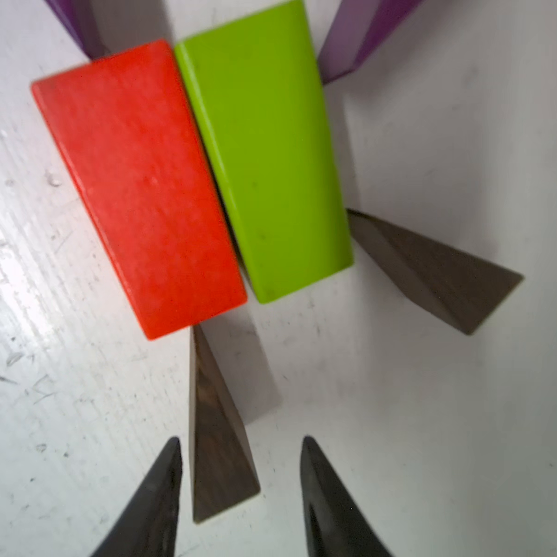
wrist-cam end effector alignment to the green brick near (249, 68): Right 1mm, then up 95mm.
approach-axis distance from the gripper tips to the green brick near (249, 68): 16mm.
